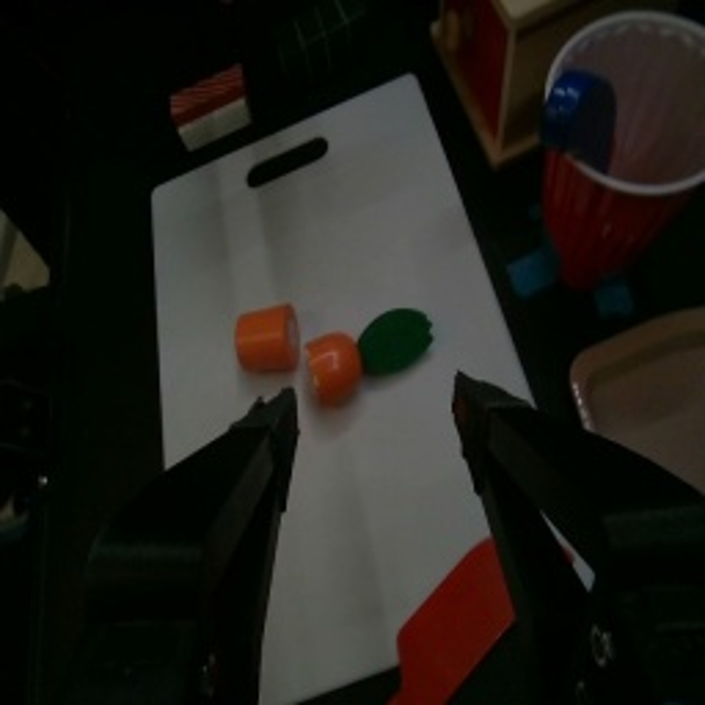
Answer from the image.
Point 612,648: more than 2 inches from the lens or not? Yes or no?
Answer:
yes
Check whether the distance from the camera to point 298,177 exceeds 30 inches. Yes or no?
Answer:
no
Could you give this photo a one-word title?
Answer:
Carrot
Taking 4 inches as the threshold, is point 130,587 beyond it from the camera? Yes or no?
Answer:
no
I need to know which of point 141,213 and the carrot at 326,351 is farther from the camera. Use a full sentence.
Answer:
Ranking point 141,213 and the carrot at 326,351 by depth, the farther comes out as point 141,213.
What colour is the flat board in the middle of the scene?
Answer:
White
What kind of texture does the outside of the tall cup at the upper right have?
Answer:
Vertical ridges
